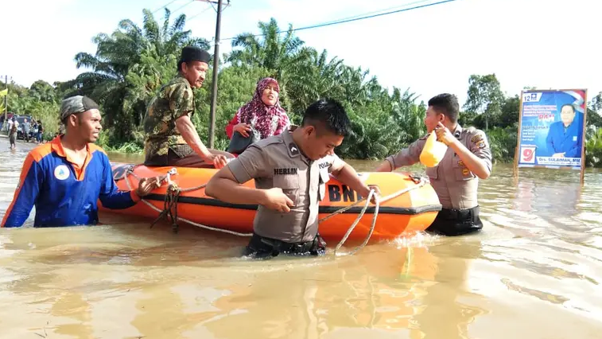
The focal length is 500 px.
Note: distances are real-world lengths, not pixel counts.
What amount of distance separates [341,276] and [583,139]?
36.1ft

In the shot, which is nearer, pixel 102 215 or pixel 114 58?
pixel 102 215

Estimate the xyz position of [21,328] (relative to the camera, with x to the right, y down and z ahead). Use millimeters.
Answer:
(-1101, 626, 1969)

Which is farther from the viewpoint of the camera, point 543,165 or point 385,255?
point 543,165

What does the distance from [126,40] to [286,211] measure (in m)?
23.9

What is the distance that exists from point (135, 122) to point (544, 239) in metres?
22.5

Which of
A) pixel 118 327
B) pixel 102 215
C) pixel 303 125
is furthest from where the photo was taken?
pixel 102 215

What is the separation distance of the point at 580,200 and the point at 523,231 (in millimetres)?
3657

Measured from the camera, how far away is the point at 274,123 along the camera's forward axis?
4928mm

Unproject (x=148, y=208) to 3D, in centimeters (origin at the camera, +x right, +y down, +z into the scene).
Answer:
(-138, 35, 450)

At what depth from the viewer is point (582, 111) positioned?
11.8m

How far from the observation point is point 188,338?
1934mm

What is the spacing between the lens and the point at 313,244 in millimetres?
3320

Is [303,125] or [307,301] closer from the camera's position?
[307,301]

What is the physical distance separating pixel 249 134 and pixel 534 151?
32.1 feet

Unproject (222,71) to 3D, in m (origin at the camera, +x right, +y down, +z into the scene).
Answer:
(-3.34, -4.17, 21.20)

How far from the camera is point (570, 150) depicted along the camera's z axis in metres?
12.0

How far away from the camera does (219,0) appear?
15.6 m

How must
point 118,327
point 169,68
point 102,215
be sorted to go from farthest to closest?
point 169,68, point 102,215, point 118,327

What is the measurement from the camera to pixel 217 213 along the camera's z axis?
159 inches

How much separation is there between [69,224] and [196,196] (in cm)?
97

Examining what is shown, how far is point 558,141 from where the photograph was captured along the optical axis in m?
12.1

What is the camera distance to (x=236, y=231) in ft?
13.4
